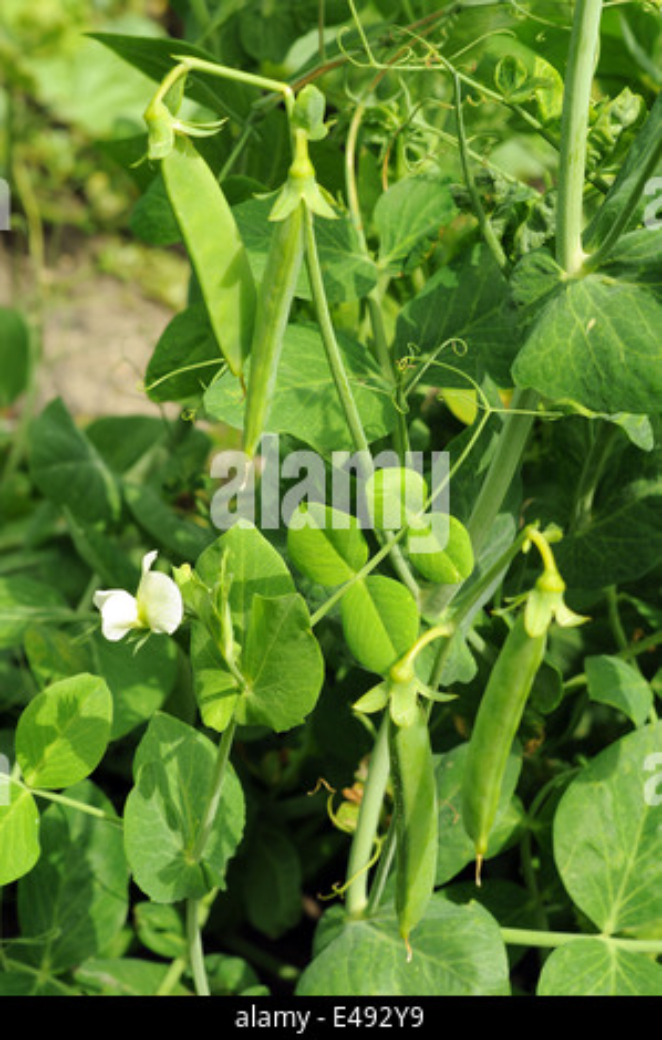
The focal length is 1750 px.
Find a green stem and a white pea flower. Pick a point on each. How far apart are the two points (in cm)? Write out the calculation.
Green stem: pixel (344, 383), depth ≈ 47.8 cm
White pea flower: pixel (142, 605), depth ≈ 48.0 cm
Gap in the image plane ≈ 8.2 cm
Depth gap = 48.0 − 47.8 = 0.2 cm
Straight-line distance = √(gap in the image plane² + depth gap²) = √(8.2² + 0.2²) = 8.2 cm
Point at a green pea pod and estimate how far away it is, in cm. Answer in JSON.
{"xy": [497, 731], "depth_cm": 46.4}
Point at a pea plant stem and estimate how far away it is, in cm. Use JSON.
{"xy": [198, 859], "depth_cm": 53.9}
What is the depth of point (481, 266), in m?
0.565
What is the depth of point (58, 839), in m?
0.617
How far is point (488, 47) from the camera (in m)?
0.618
